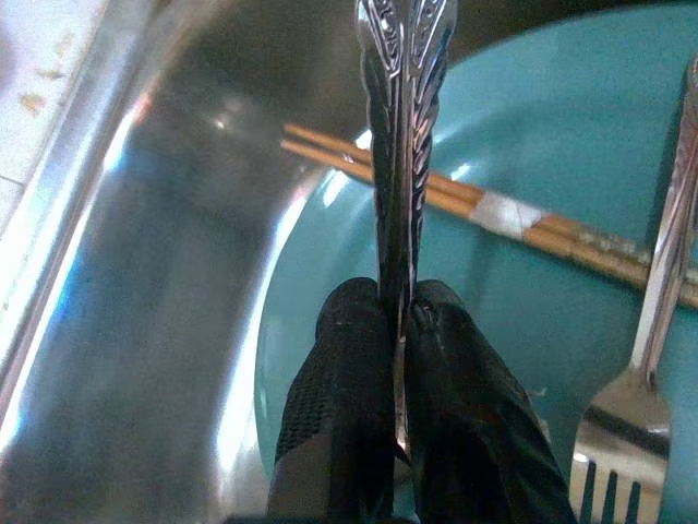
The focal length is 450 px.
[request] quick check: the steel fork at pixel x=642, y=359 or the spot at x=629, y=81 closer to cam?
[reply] The steel fork at pixel x=642, y=359.
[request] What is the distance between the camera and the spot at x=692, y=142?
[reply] ~12.2 centimeters.
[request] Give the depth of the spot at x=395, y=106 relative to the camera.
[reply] ~8.8 centimeters.
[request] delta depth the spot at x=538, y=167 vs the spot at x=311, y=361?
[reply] ~9.3 centimeters.
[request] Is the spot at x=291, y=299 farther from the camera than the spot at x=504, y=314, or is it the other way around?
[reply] The spot at x=291, y=299.
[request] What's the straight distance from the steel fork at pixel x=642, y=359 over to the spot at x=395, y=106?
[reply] ~9.4 centimeters.
